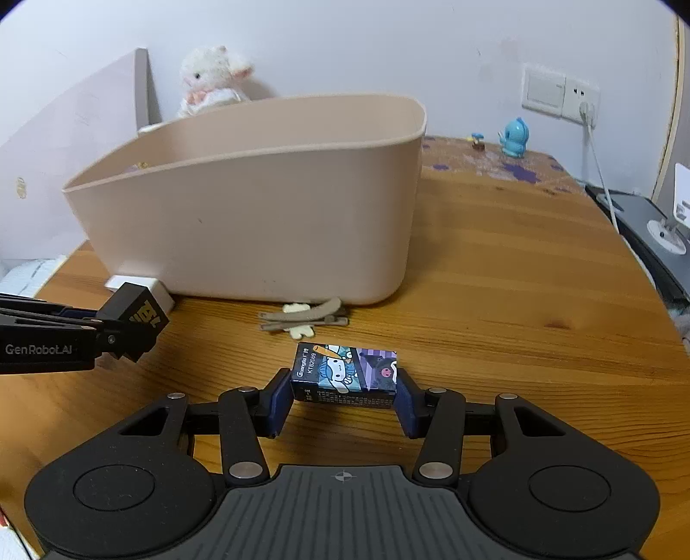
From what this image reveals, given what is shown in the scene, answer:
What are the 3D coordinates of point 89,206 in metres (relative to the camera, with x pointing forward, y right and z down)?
(0.175, -0.184, -0.070)

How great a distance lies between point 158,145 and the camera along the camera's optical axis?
30.3 cm

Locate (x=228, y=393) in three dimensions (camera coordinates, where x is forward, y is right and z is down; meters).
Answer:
(0.096, -0.036, 0.029)

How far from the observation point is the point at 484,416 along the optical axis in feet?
0.285

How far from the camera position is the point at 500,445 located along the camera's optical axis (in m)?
0.071

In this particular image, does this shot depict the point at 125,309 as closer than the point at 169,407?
No

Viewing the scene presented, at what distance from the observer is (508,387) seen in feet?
0.563

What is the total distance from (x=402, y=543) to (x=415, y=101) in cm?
29.2

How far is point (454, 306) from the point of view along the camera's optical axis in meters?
0.223

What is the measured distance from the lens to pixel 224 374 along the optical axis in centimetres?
19.2

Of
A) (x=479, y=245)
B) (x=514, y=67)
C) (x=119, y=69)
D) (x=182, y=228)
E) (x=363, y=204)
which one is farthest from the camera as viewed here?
(x=119, y=69)

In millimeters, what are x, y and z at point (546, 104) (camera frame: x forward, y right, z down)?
(429, 382, -373)

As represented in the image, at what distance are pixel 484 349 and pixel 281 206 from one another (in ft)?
0.493

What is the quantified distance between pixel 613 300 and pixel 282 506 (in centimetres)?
30.6

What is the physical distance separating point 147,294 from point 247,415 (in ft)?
0.453

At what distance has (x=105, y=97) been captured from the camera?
49.3 cm

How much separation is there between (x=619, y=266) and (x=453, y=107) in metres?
0.416

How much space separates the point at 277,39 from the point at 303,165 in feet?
1.787

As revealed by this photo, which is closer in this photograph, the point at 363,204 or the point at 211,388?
the point at 363,204

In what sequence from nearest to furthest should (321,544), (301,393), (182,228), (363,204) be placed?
(321,544) < (301,393) < (363,204) < (182,228)

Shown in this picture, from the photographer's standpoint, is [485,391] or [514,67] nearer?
[485,391]

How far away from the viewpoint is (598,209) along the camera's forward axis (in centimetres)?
33.5

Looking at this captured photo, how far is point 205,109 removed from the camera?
444mm
